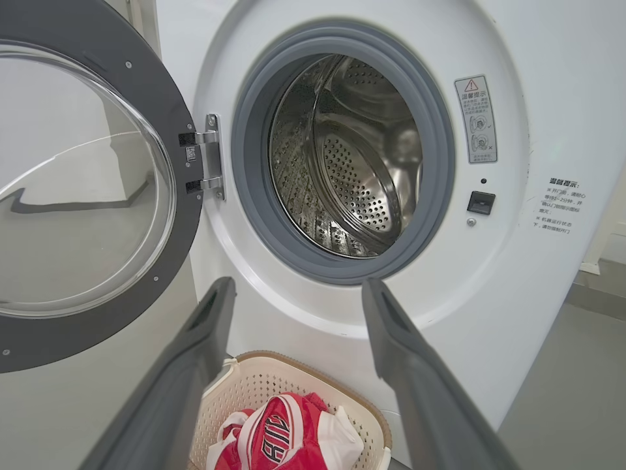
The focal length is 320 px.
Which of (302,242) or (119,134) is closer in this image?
(119,134)

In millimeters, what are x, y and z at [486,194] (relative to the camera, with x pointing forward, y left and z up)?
(340, -174, 40)

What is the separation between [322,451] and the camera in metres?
0.457

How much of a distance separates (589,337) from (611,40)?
923mm

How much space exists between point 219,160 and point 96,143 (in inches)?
7.27

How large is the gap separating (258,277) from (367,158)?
0.397 metres

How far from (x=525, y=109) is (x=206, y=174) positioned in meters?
0.433

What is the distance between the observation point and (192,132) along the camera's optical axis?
496 millimetres

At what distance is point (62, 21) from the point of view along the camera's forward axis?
13.75 inches

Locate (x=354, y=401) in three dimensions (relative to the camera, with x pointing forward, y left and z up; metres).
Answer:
(0.493, -0.065, -0.264)

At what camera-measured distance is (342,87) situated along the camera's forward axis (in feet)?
2.486

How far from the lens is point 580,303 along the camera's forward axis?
3.279ft

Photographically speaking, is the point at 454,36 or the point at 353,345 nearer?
the point at 454,36

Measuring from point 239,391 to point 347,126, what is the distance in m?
0.623

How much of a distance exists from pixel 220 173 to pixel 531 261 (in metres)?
0.454

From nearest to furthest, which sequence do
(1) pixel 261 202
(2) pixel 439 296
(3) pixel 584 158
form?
(3) pixel 584 158 < (2) pixel 439 296 < (1) pixel 261 202

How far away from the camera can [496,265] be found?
338 millimetres

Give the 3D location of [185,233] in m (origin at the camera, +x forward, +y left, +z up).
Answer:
(0.521, 0.213, 0.003)

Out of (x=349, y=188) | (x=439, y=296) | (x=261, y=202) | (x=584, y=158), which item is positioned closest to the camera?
(x=584, y=158)

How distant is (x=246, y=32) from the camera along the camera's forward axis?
1.430 feet

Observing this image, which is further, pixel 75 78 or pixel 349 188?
pixel 349 188

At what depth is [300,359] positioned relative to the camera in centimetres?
55.9

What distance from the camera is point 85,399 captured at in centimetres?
60.2
